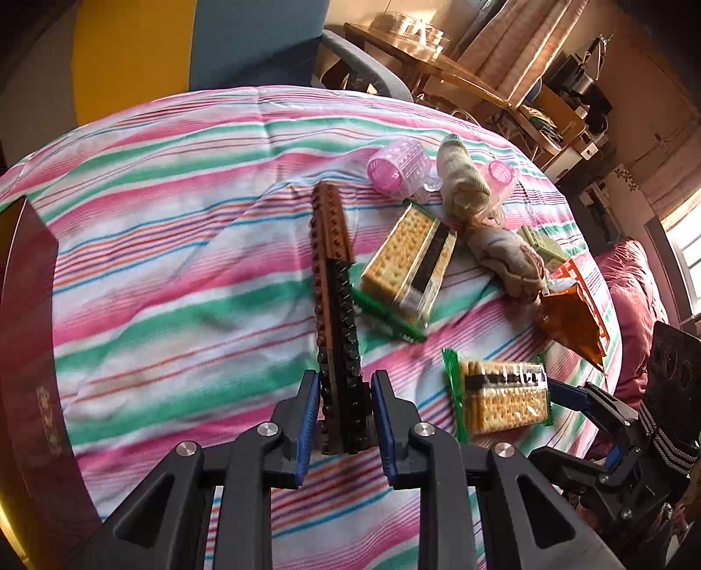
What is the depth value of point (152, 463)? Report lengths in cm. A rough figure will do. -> 9 centimeters
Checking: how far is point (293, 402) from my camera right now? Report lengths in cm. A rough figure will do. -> 9 centimeters
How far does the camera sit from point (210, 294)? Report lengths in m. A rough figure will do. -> 0.14 meters
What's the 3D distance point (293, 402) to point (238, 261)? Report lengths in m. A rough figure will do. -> 0.09 meters
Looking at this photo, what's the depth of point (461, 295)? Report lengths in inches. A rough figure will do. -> 8 inches
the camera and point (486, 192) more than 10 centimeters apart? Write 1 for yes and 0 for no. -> 1
